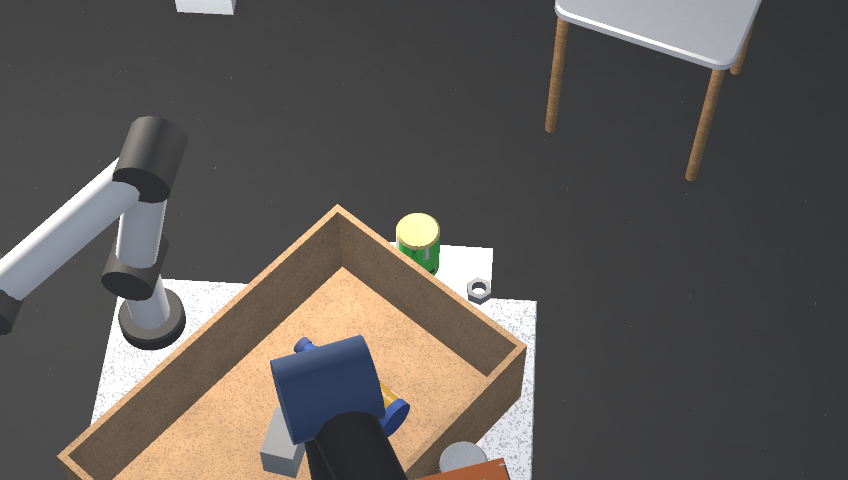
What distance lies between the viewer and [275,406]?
2.368 metres

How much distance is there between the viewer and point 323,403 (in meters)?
1.439

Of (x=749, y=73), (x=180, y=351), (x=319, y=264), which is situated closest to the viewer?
(x=180, y=351)

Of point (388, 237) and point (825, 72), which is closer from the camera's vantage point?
point (388, 237)

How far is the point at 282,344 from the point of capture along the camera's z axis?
2.432 metres

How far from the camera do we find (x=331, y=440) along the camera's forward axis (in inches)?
56.98

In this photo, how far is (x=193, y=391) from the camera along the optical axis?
2342 mm

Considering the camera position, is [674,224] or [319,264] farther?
[674,224]

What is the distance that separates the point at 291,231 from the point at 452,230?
0.397 meters

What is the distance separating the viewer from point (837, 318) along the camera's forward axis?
3.460 meters

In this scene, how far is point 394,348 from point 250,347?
0.239 m

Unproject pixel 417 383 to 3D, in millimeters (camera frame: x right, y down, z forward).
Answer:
(-11, 235, 2392)

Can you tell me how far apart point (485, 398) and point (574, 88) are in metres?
1.763

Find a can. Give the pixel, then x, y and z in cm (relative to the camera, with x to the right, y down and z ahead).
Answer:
(420, 240), at (-0.6, 0.1, 241.8)

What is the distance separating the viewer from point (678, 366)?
338.8cm

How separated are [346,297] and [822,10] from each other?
2.078m

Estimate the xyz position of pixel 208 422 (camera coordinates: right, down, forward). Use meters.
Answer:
(-0.348, 0.294, 2.352)

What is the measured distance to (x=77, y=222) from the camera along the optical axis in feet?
6.708
